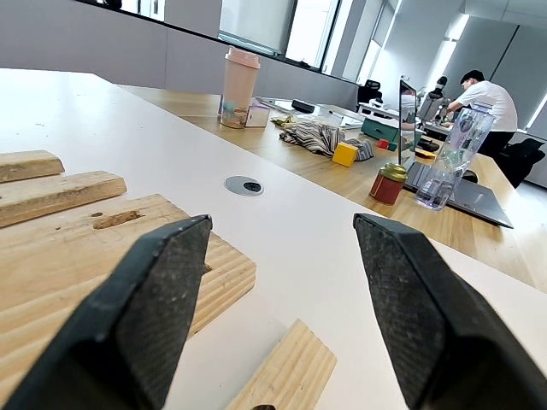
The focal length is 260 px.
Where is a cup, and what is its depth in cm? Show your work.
Position in the image: (242, 63)
Endpoints: (224, 85), (252, 92)
Size in pixels = √((252 - 224)² + (92 - 85)²) = 29 px
Physical size ≈ 7.1 cm
Depth = focal length · physical size / size in pixels = 260 · 7.1 / 29 = 63.7 cm
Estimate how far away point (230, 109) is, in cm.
66.9
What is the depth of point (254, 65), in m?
0.630
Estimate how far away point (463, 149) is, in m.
0.459
